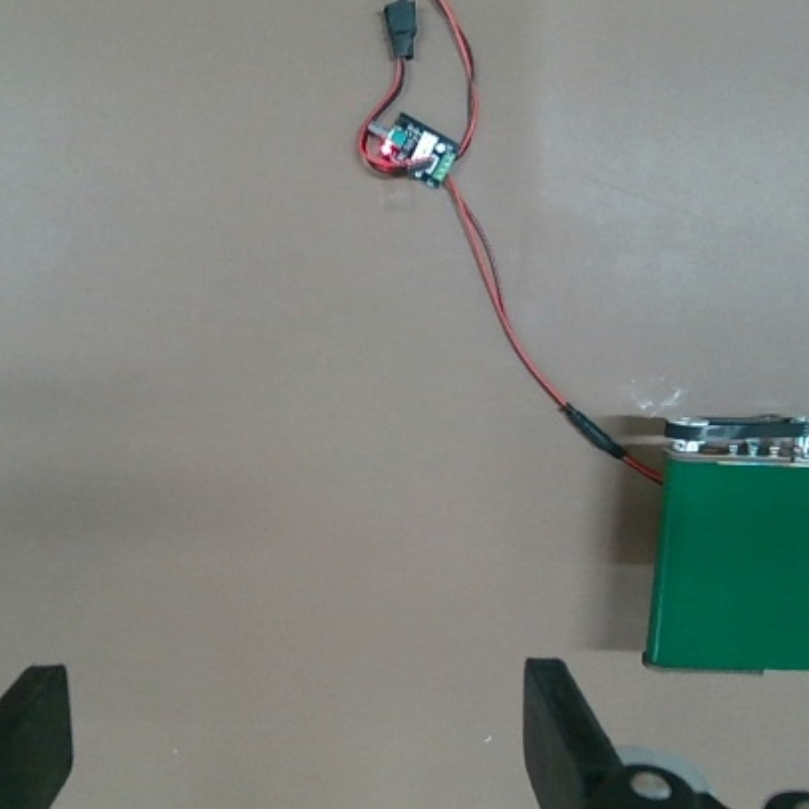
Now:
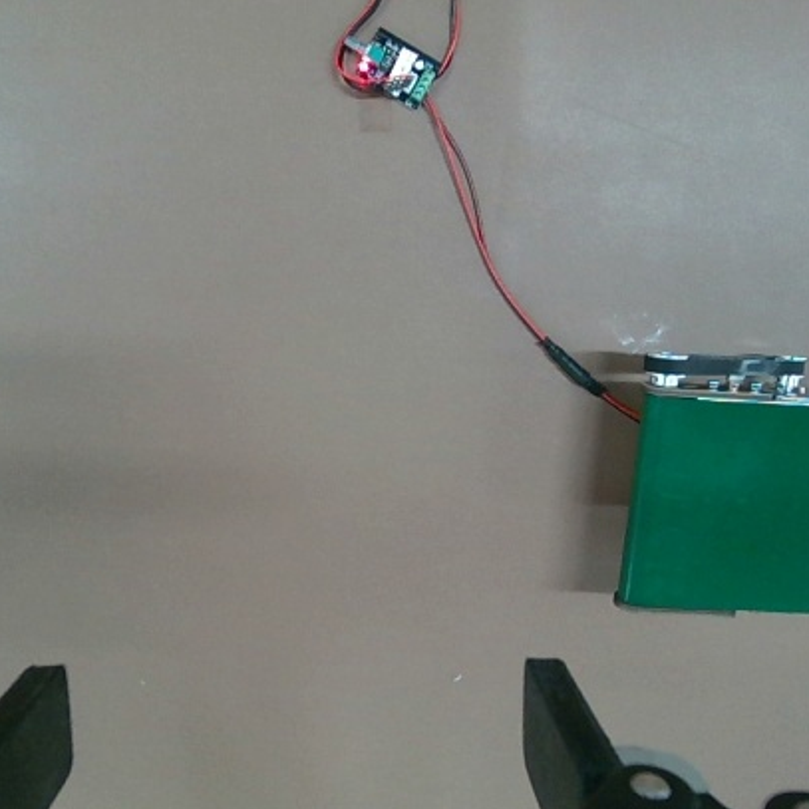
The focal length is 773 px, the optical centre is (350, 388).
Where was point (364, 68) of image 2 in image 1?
[387, 151]
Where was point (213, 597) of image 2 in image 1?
[245, 664]
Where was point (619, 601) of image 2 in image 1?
[647, 661]
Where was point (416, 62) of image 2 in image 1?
[437, 145]
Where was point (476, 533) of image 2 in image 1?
[503, 595]
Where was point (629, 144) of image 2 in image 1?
[642, 217]
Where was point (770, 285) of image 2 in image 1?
[782, 348]
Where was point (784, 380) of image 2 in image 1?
[800, 441]
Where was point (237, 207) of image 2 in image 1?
[266, 284]
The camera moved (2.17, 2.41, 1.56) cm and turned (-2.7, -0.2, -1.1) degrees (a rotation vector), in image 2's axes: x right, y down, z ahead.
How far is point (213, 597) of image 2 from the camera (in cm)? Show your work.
Same point in image 1: (245, 664)
Lens distortion: small
With the camera's turn undone = (245, 664) rotated by (2.7, 0.2, 1.1) degrees = (244, 621)
Parallax in x = 244 - 213 = 31 px
Pixels from centre = 244 - 350 = -106 px
Depth = (focal length * move right - pixels from centre * move ahead) / parallax = (773 * 2.17 - (-106) * 1.56) / 31 = (1677.41 - (-165.36)) / 31 = 1842.77 / 31 = 59.4 cm
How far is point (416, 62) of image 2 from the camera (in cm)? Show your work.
Same point in image 1: (437, 145)
Lens distortion: small
With the camera's turn undone = (437, 145) rotated by (2.7, 0.2, 1.1) degrees = (446, 106)
Parallax in y = 106 - 62 = 44 px
Pixels from centre = 106 - 388 = -282 px
Depth = (focal length * move down - pixels from centre * move ahead) / parallax = (773 * 2.41 - (-282) * 1.56) / 44 = (1862.93 - (-439.92)) / 44 = 2302.85 / 44 = 52.3 cm
